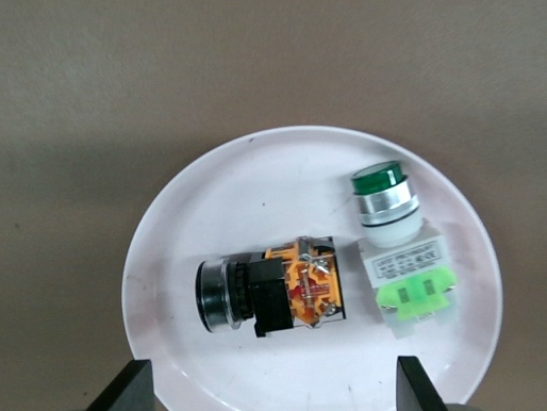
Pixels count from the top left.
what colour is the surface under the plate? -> brown
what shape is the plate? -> round
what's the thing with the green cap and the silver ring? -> it looks like an electrical push button or indicator light.
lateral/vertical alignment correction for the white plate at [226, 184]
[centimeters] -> Left 2.8 cm / up 7.2 cm.
